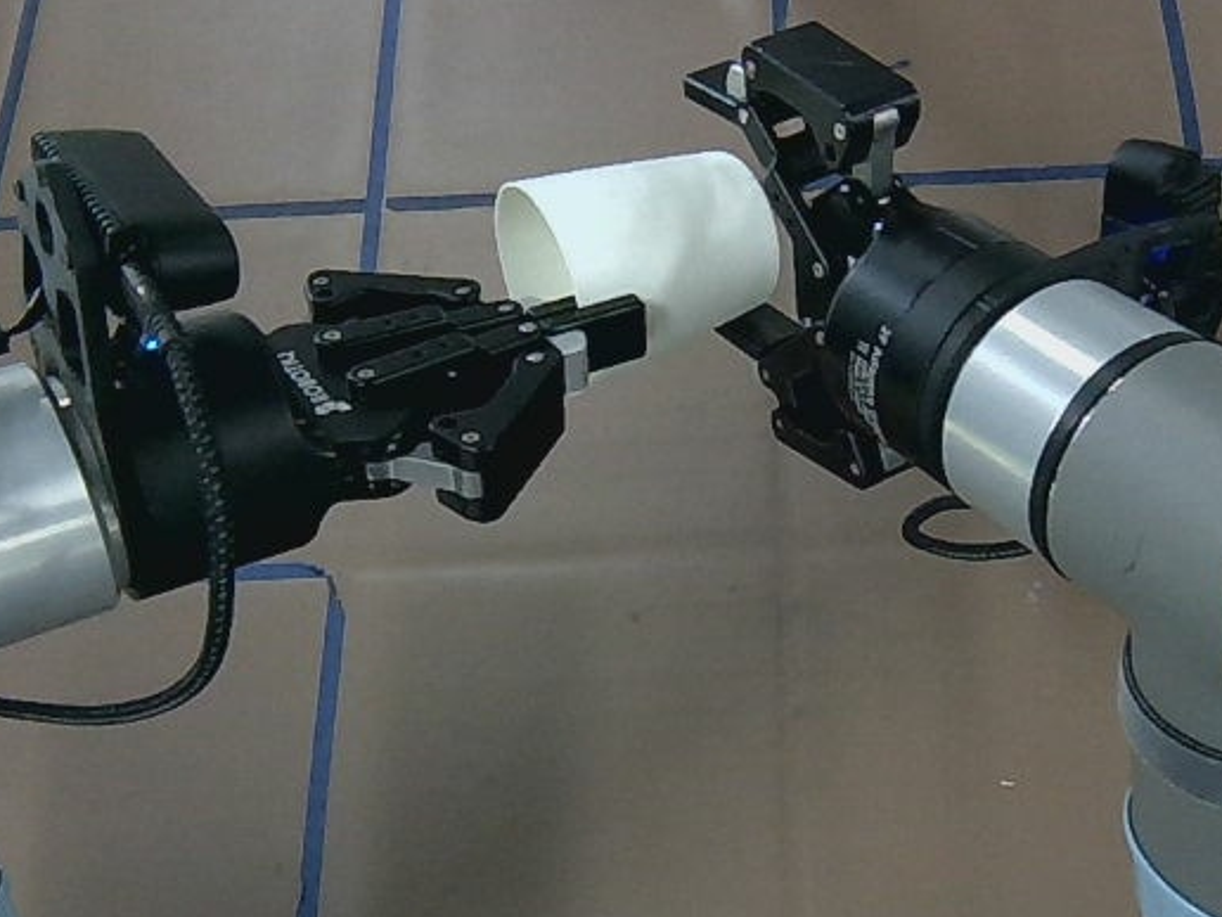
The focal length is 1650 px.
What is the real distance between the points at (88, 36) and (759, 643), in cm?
60.5
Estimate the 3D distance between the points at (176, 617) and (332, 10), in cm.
42.0
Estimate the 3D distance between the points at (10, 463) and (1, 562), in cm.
2.6
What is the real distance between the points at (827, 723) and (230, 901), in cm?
31.1
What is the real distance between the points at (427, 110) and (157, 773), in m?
0.439
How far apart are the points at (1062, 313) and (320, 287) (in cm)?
24.9
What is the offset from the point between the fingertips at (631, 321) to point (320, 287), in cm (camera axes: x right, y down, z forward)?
-10.2, -0.9, -1.2
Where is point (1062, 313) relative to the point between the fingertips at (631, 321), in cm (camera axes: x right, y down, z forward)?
12.6, 1.5, -10.7
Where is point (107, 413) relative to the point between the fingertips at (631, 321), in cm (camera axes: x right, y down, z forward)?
-13.0, 4.4, -12.3
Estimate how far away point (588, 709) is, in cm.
85.7
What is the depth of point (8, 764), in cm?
86.0
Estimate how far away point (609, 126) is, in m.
1.009
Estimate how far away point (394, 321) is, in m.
0.525
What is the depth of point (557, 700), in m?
0.859
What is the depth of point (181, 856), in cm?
83.5
